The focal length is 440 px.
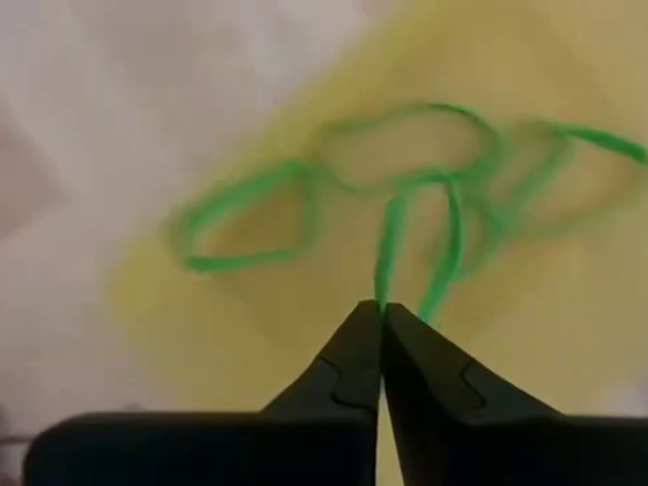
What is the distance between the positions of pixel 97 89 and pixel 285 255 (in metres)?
0.100

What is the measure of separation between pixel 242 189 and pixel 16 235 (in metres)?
0.098

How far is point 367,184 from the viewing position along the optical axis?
0.182 m

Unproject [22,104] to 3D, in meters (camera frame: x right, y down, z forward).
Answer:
(-0.121, -0.056, 0.182)

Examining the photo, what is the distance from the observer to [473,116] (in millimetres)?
176

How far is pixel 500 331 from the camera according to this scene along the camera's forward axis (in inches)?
7.47

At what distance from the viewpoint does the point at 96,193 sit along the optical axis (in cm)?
18.7

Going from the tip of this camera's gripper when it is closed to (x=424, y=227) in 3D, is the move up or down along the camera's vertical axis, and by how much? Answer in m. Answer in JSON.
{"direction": "up", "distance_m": 0.026}

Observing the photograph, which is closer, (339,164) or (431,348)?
(431,348)

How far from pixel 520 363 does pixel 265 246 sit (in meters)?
0.124

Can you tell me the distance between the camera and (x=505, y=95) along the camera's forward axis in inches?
6.88

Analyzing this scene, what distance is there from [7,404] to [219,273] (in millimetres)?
115

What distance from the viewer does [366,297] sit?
0.190 metres

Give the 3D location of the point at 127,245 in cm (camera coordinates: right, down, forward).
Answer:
(-8.3, 0.1, 19.0)

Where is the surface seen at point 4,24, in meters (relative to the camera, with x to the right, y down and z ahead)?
(-0.125, -0.085, 0.178)

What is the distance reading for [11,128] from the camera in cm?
18.4

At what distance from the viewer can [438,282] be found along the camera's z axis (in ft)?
0.615

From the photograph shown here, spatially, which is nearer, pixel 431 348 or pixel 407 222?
pixel 431 348

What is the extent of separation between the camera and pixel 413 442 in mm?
79

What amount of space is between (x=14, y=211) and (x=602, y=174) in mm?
247

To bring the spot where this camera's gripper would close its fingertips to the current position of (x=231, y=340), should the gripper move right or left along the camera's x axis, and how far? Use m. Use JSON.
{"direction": "left", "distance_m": 0.056}

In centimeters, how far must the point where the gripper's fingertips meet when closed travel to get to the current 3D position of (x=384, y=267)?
8.0

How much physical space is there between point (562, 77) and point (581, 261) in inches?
3.04

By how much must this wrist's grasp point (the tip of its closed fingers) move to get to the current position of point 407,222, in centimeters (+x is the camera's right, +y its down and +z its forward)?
(1.9, -2.8, 7.6)

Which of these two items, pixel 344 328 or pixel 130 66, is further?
pixel 130 66
